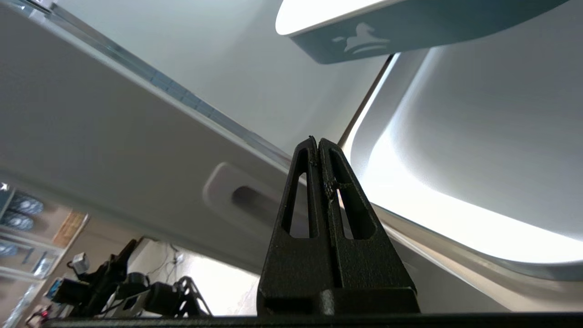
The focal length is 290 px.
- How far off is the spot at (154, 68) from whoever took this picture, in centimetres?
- Approximately 45.0 centimetres
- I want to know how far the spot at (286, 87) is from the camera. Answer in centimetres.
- Approximately 51.4 centimetres
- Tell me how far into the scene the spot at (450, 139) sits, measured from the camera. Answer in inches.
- Approximately 16.6 inches
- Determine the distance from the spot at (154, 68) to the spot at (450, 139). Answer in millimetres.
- Approximately 448 millimetres
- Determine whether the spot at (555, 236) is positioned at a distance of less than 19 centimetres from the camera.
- No
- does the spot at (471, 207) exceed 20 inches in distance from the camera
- No
